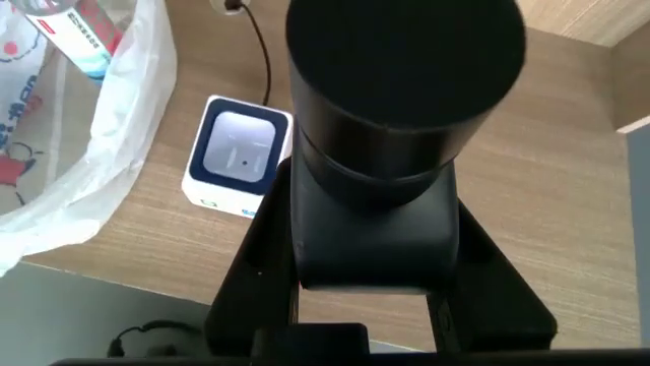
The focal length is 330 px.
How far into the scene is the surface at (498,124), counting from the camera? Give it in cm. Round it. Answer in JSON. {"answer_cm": 46}
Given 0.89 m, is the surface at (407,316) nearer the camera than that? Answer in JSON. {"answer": true}
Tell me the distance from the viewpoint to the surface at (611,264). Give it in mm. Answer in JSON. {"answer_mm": 421}
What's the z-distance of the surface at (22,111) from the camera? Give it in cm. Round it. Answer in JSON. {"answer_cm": 38}
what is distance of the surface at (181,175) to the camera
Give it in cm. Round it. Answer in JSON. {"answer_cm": 39}
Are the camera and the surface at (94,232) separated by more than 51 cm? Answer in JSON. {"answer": false}
